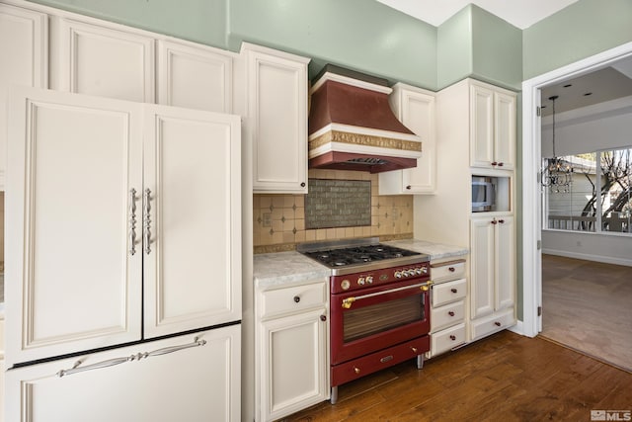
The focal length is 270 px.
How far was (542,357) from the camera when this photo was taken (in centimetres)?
226

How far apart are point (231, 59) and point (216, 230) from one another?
123 centimetres

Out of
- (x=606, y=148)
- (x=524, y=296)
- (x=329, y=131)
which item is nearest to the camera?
(x=329, y=131)

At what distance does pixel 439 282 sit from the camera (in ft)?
7.14

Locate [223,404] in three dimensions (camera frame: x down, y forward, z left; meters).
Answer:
(1.05, 1.46, 0.50)

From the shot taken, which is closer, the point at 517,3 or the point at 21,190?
the point at 21,190

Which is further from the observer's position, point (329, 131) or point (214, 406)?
point (329, 131)

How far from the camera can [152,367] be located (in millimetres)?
1300

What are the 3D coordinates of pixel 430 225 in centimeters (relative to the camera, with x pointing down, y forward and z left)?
(15, 275, -117)

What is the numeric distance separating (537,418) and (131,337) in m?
2.33

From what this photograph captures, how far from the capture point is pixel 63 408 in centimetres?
116

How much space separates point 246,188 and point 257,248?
0.76 metres

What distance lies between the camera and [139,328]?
1.26 m

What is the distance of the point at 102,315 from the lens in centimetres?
120

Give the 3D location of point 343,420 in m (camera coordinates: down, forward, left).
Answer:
(1.28, 1.64, -0.17)

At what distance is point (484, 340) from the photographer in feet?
8.34

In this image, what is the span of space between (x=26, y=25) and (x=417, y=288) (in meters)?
2.84

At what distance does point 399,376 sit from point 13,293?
2.28 m

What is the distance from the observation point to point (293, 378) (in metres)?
1.64

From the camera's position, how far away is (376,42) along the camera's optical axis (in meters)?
2.19

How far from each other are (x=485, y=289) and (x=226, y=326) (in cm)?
227

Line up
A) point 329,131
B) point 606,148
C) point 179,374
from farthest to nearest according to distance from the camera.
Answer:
1. point 606,148
2. point 329,131
3. point 179,374
